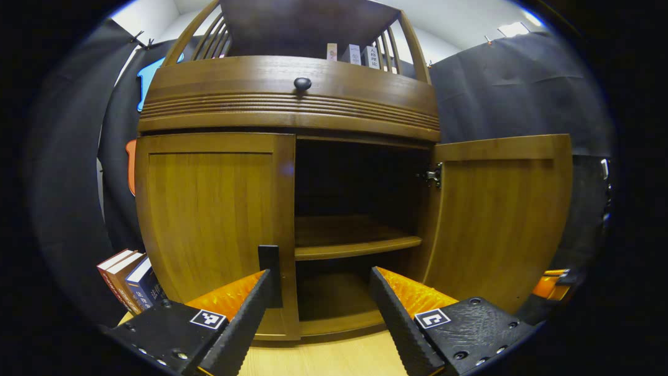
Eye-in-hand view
| camera-to-point [274, 88] distance (cm) | 25 |
| real distance point [220, 240] to point [451, 232] (cm) | 40 |
| range to point [220, 240] (cm) | 27 |
| distance between point [212, 52] and point [256, 268] (cm) | 71 |
| point [280, 171] z distance from camera (cm) | 28 |
| point [286, 248] distance to camera (cm) | 31 |
| camera depth of point [451, 232] (cm) | 31 |
| point [212, 52] distance from lens (cm) | 40 |
